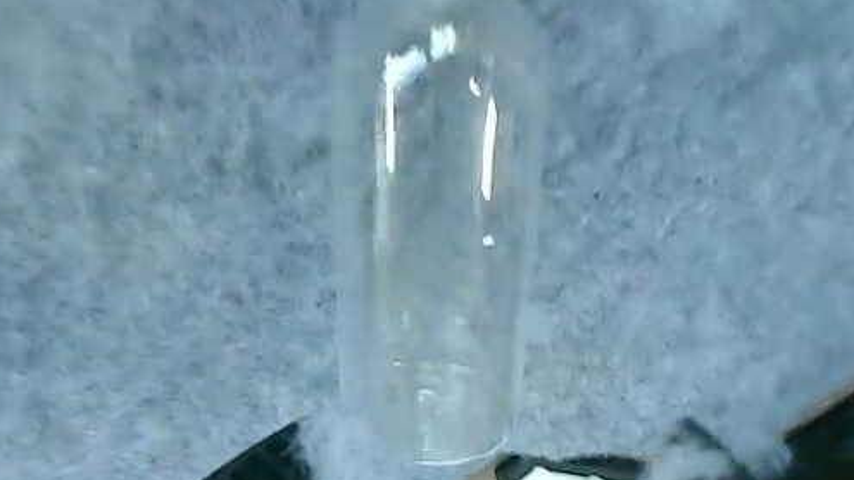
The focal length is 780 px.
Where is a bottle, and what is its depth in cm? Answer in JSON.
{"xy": [437, 133], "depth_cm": 17.5}
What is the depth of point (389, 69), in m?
0.169
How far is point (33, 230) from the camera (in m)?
0.189
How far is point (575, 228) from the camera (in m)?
0.184
